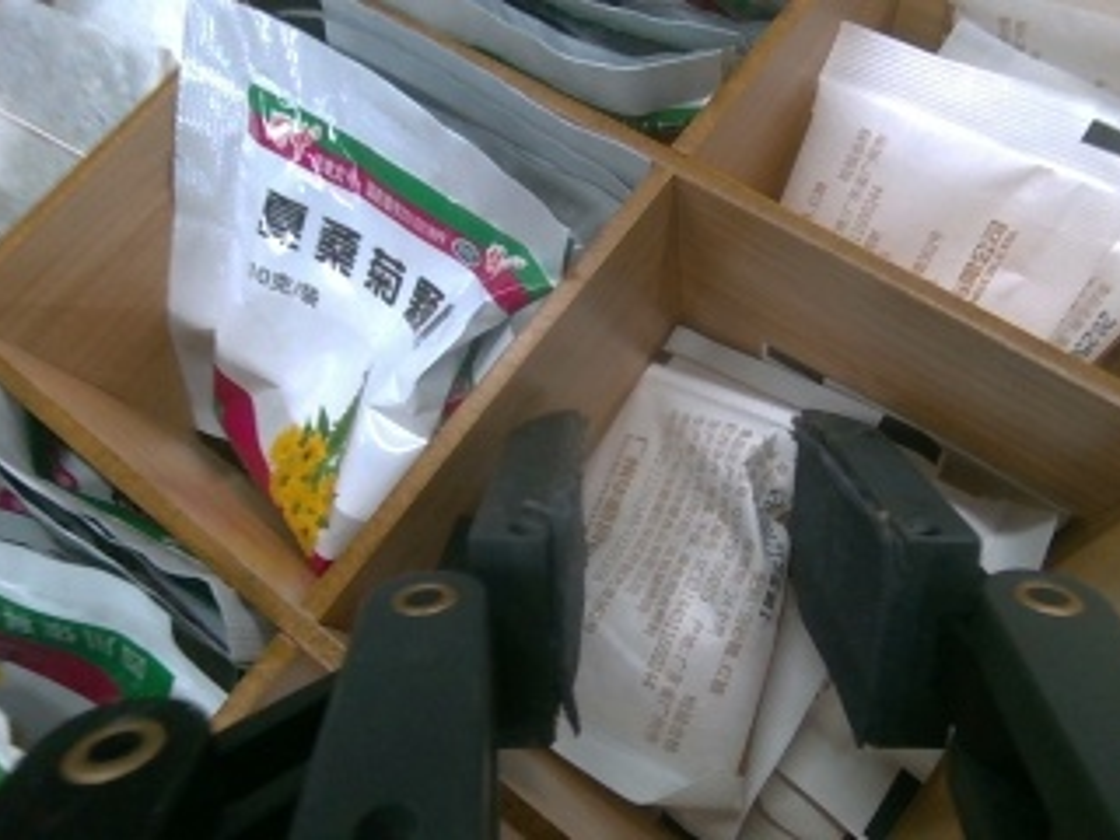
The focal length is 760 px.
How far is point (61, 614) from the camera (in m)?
0.089
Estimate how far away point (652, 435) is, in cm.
11.6
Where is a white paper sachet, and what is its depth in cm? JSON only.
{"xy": [967, 169], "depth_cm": 11.2}
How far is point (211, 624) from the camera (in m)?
0.080
